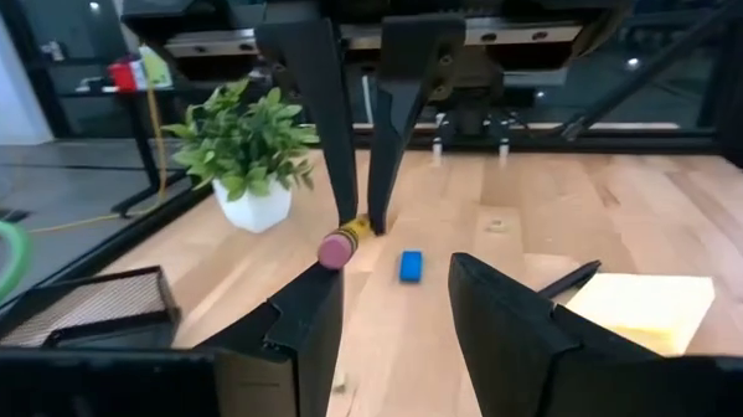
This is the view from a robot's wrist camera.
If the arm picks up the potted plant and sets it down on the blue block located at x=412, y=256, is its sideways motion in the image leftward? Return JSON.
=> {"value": "no"}
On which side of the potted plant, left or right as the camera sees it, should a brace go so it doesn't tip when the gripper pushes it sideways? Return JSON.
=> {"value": "left"}
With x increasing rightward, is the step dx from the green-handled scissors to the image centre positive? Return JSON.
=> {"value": "yes"}
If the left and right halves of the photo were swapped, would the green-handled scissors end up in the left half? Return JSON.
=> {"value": "no"}
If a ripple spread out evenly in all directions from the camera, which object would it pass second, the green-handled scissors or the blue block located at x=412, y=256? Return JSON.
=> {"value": "the blue block"}
